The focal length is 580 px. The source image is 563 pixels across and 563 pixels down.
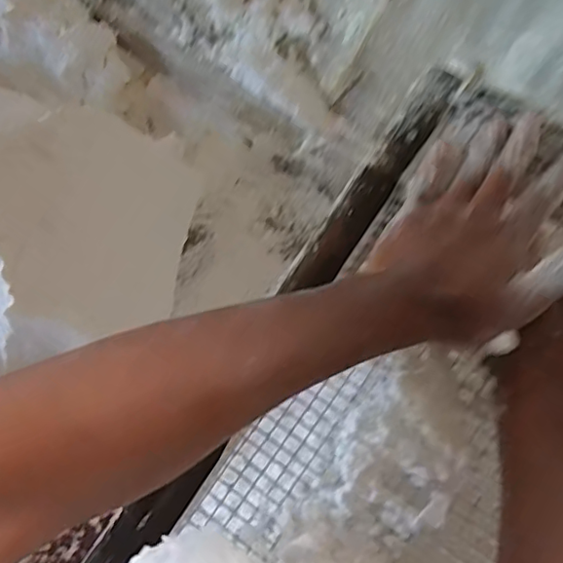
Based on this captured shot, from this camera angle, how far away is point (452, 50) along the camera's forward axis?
2.091ft

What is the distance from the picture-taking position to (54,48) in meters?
0.724

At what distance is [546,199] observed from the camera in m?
0.380

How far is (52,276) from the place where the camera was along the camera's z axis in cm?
55.9

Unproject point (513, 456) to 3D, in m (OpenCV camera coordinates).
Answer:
(0.118, 0.089, 0.312)

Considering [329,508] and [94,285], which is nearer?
[329,508]

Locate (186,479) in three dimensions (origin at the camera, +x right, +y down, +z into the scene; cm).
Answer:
(-6.0, 12.4, 36.7)

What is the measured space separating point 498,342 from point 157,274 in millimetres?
397

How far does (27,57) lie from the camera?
0.733 m

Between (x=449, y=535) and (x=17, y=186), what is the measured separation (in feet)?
1.527

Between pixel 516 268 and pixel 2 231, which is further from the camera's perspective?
pixel 2 231

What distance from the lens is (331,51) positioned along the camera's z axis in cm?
68.3

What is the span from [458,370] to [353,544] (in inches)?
5.00

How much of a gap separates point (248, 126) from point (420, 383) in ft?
1.501

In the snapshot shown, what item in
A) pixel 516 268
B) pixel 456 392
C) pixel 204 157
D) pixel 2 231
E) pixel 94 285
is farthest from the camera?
pixel 204 157

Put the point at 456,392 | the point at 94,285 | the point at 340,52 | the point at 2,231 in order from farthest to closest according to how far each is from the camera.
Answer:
the point at 340,52 > the point at 94,285 > the point at 2,231 > the point at 456,392

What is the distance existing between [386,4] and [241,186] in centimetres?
27.6

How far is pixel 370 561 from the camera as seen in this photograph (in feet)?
1.155

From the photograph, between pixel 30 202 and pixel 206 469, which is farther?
pixel 30 202

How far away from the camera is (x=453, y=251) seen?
1.179 feet

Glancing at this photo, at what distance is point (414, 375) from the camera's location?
0.386 metres

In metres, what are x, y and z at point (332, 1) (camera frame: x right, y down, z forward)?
(0.062, -0.340, 0.686)

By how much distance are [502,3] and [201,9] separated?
1.185 feet
